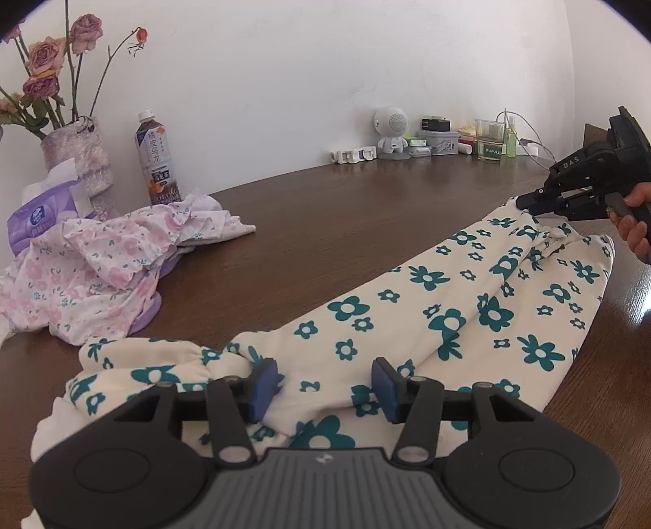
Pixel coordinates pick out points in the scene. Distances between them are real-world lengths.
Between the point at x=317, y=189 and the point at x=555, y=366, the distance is 18.0 in.
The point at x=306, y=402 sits 5.6 in from the camera.
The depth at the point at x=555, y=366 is 5.7 in.
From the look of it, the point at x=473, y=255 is 9.7 in from the camera.
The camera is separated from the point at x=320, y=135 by 25.1 in.
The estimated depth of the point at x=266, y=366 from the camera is 5.0 in.
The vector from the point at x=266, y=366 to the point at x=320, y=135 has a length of 25.5 in.
